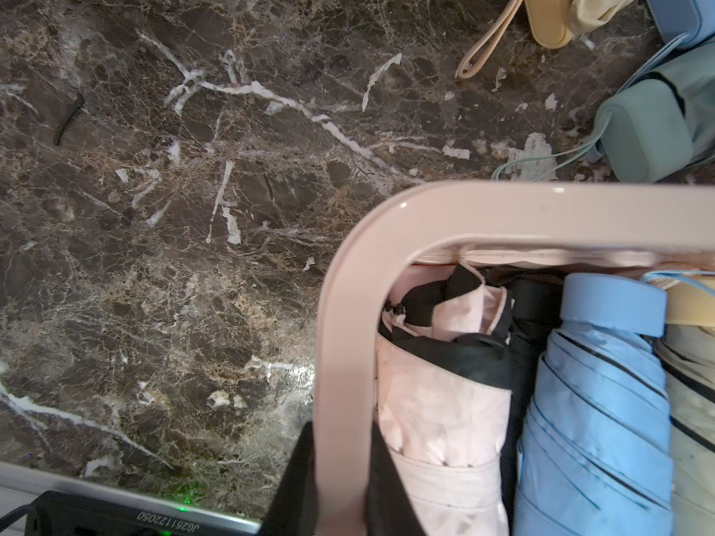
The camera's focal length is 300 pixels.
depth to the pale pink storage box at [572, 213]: 6.7 centimetres.
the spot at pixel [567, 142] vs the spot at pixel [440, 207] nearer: The spot at pixel [440, 207].
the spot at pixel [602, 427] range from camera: 10.9 centimetres.
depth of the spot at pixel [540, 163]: 19.9 centimetres.
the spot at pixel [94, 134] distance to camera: 19.5 centimetres.
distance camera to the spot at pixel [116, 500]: 21.4 centimetres.
